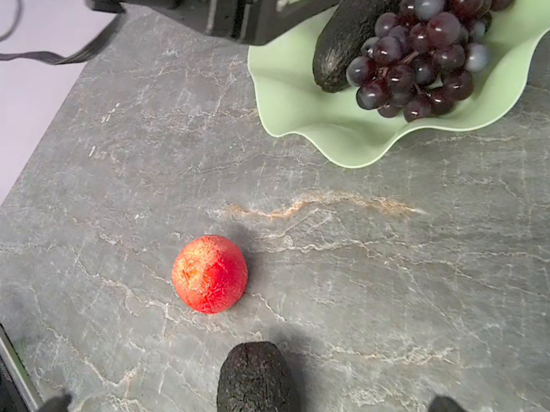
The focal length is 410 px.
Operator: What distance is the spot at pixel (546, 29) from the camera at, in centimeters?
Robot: 21.7 cm
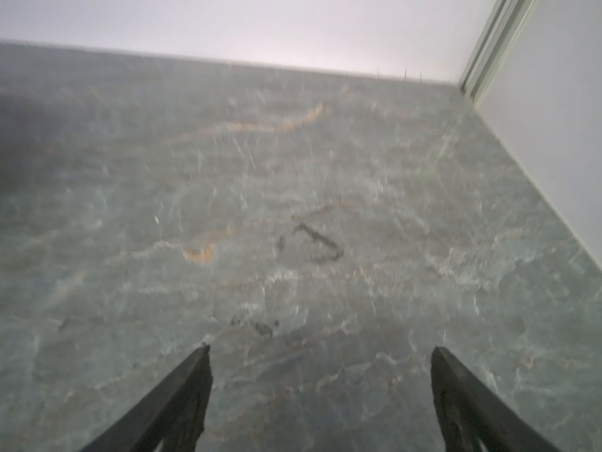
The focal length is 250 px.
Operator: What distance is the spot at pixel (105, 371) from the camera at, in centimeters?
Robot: 13.9 cm
